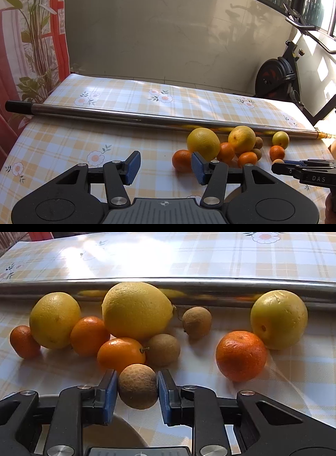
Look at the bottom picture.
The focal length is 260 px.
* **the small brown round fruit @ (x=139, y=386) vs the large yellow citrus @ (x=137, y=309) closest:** the small brown round fruit
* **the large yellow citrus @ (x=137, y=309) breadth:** 2.5 in
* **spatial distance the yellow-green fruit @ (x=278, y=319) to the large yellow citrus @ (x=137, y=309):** 4.4 in
